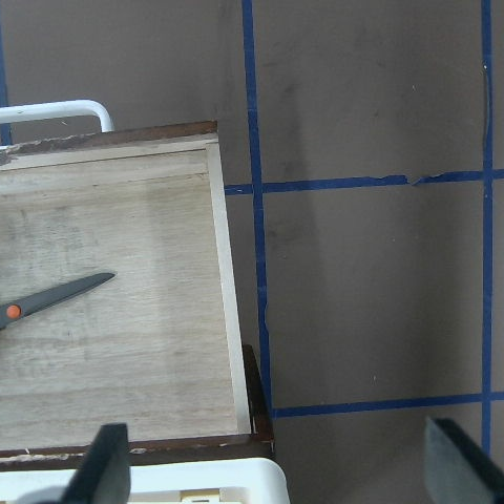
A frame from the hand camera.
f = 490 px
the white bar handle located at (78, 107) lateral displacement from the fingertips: 127 millimetres left
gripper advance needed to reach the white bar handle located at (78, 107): 201 millimetres
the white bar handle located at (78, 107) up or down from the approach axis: up
